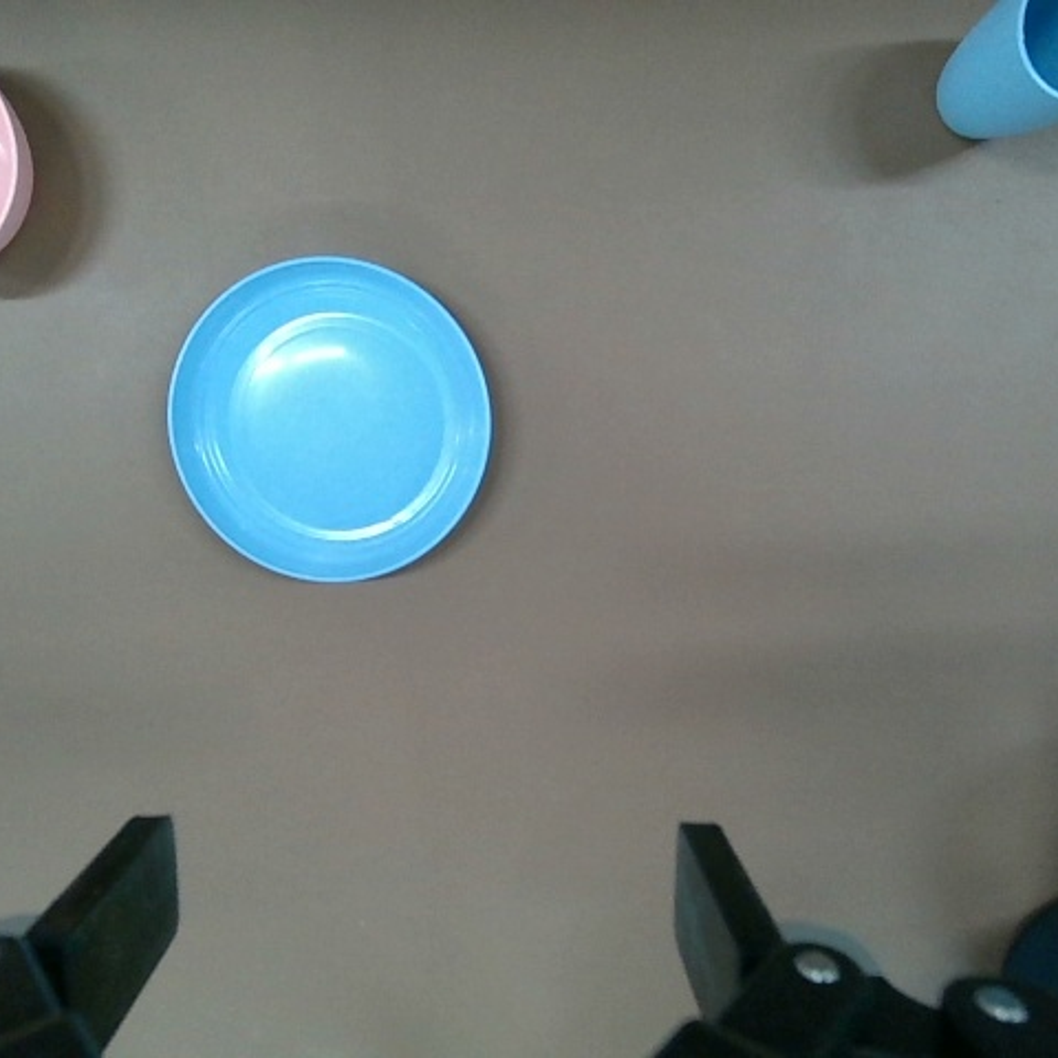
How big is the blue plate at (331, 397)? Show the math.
True size ≈ 20.0 cm
Edges: (329, 258), (329, 580)
Size in pixels = 580 - 258 = 322 px
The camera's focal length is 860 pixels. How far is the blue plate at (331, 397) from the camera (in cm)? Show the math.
Distance = focal length * true size / size in pixels = 860 * 20.0 / 322 = 53.4 cm
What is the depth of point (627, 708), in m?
0.58
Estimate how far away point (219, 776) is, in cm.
59.0
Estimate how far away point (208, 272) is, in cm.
53.2
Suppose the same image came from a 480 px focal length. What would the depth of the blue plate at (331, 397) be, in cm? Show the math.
Distance = focal length * true size / size in pixels = 480 * 20.0 / 322 = 29.8 cm
